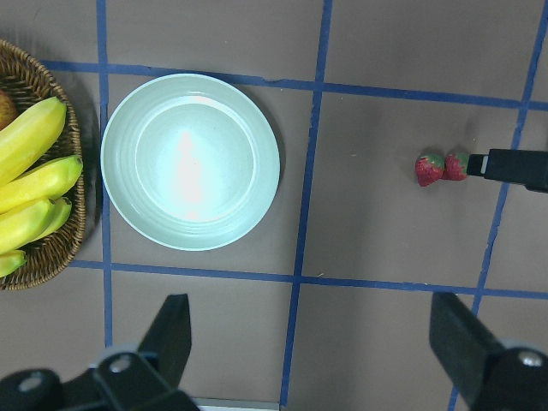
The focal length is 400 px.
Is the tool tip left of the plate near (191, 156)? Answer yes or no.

No

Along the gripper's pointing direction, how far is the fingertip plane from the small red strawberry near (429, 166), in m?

0.304 metres

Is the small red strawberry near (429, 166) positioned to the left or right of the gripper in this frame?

Right

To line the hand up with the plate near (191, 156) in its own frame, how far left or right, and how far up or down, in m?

Left by 0.121 metres; up by 0.030 metres

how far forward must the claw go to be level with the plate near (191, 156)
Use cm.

31.0 centimetres

